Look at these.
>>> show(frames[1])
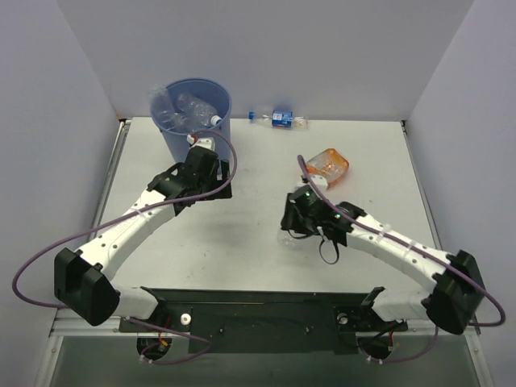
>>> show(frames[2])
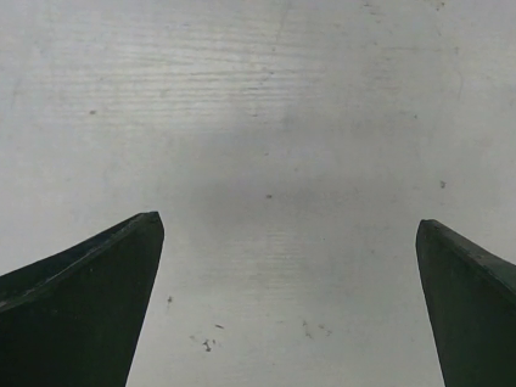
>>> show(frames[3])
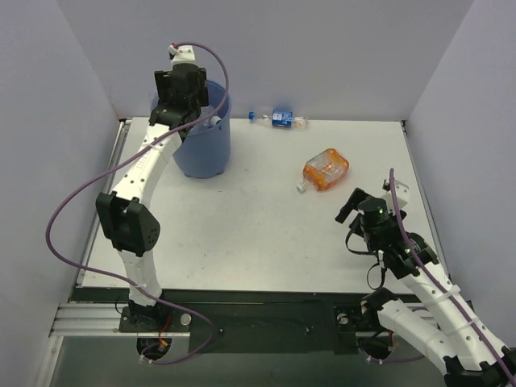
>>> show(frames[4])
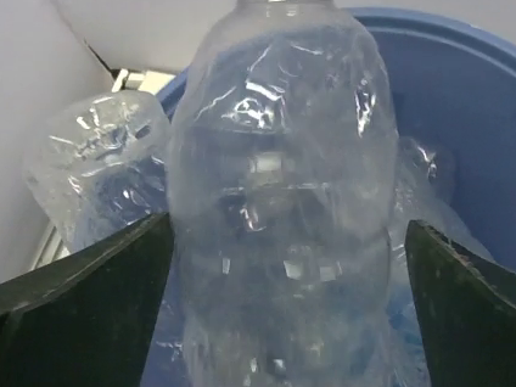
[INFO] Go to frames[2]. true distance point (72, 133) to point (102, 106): 0.026 metres.
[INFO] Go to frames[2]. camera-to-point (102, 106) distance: 0.311 metres.
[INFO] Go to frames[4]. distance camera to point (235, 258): 0.141 metres.
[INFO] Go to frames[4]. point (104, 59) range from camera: 0.597 metres.
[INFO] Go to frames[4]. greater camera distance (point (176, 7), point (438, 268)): Point (176, 7).
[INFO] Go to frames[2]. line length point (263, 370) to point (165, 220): 0.128 metres.
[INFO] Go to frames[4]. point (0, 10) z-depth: 0.456 metres.
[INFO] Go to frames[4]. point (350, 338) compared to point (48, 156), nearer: Point (350, 338).
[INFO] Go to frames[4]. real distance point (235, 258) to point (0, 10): 0.434 metres.
